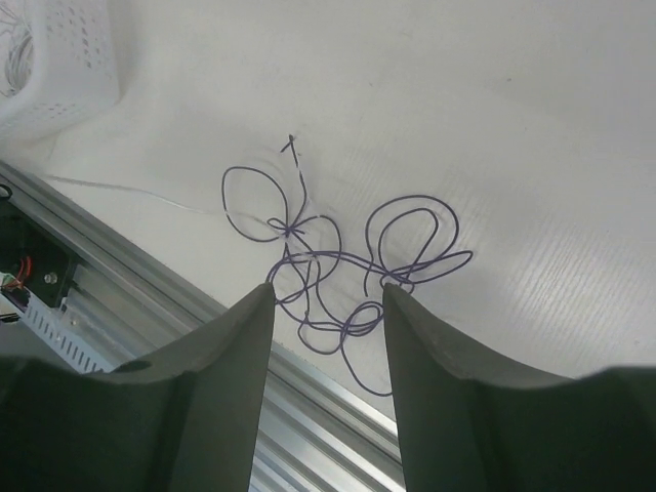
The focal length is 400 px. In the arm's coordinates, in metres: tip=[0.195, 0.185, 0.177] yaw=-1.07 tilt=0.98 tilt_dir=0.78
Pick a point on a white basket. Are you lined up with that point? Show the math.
White basket: pixel (72, 84)
Where the gripper would land if lowered vertically: (410, 282)
Offset right in the image ≈ -0.272 m
Offset up in the image ≈ 0.169 m
Image right, in the arm's axes = (cos(yaw), sin(yaw)) = (cos(-1.07), sin(-1.07)) = (0.480, -0.877)
Image up, in the arm's axes = (-sin(yaw), cos(yaw)) = (0.877, 0.480)
Move = offset right * image right + offset up * image up = -0.272 * (0.480, -0.877) + 0.169 * (0.877, 0.480) = (0.018, 0.320) m
Goal = tip + move = (0.195, 0.185) + (0.018, 0.320) = (0.213, 0.505) m
Distance to move = sqrt(0.018^2 + 0.320^2) = 0.321 m
Lined up (within 0.02 m)? 0.321 >= 0.02, so no
